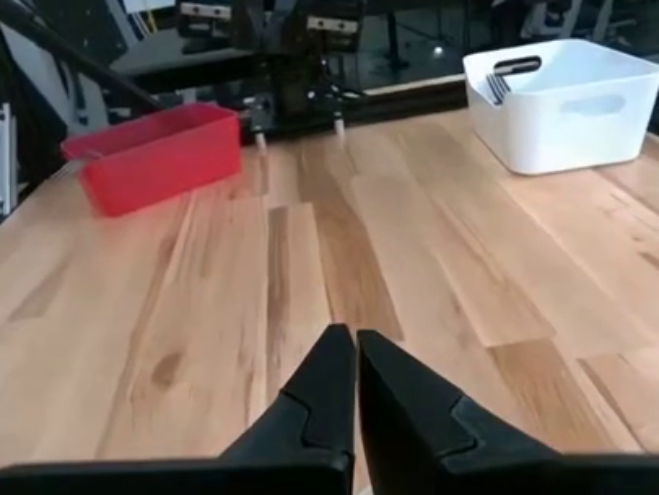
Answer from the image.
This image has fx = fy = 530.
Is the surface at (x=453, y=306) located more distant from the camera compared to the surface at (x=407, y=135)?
No
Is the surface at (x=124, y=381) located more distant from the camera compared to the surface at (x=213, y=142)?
No
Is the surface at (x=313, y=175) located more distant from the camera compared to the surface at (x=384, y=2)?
No
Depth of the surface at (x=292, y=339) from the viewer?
Approximately 34.9 cm.
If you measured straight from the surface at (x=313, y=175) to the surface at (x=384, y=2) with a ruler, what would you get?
About 62.3 cm apart.
